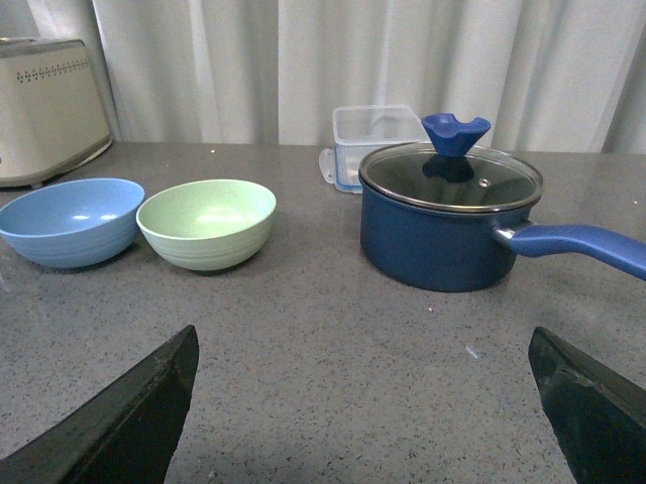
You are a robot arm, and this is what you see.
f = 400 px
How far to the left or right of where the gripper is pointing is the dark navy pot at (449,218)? 9.1cm right
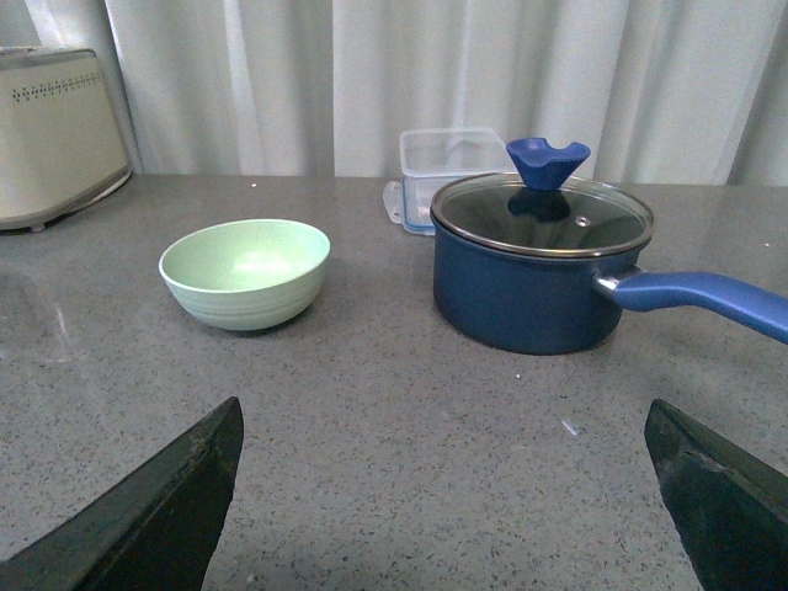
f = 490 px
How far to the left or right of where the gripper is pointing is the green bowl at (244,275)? 14.6cm left
